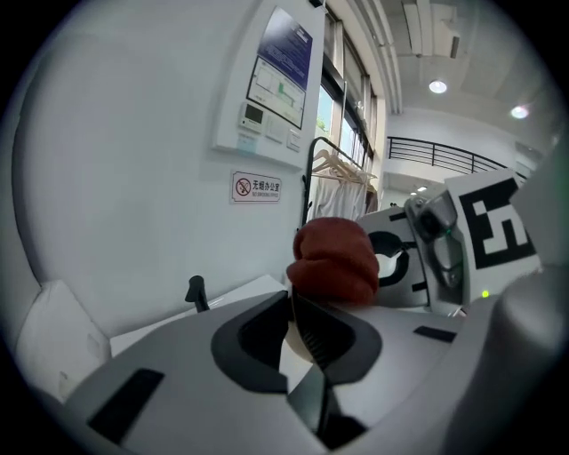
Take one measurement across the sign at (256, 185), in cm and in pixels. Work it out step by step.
Physical size ≈ 11.5 cm
Endpoints: (256, 174), (256, 203)
Apparent size = 203 - 174 = 29 px
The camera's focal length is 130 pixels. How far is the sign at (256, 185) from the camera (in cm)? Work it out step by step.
Depth = focal length · physical size / apparent size = 130 · 11.5 / 29 = 51.6 cm
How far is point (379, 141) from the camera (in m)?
2.72
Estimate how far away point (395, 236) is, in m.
0.11
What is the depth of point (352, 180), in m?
0.82
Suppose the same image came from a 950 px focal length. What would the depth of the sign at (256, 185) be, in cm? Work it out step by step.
Depth = focal length · physical size / apparent size = 950 · 11.5 / 29 = 376.7 cm
